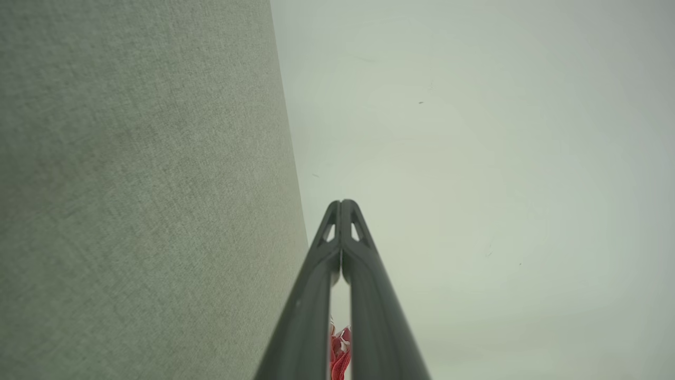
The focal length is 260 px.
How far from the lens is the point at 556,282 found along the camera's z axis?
56.6 cm
